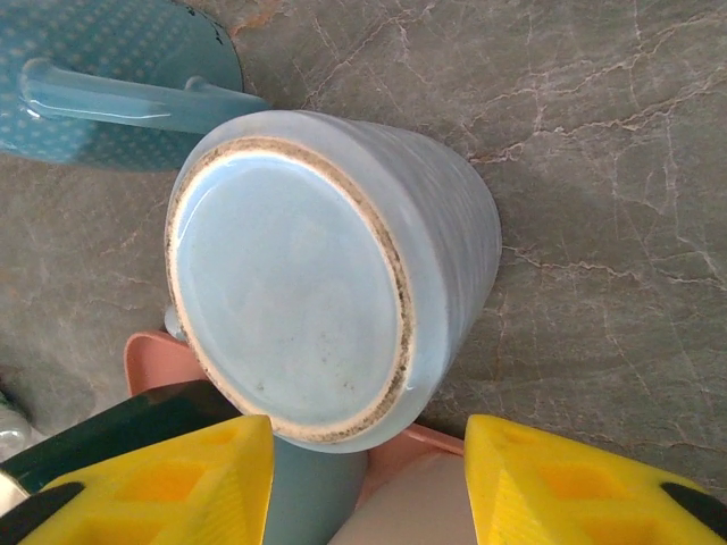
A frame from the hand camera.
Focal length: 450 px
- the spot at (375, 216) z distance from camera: 10 cm
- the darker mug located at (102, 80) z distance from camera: 16 cm
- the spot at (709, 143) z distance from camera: 14 cm
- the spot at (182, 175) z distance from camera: 13 cm
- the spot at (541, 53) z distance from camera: 15 cm
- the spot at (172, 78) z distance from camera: 19 cm
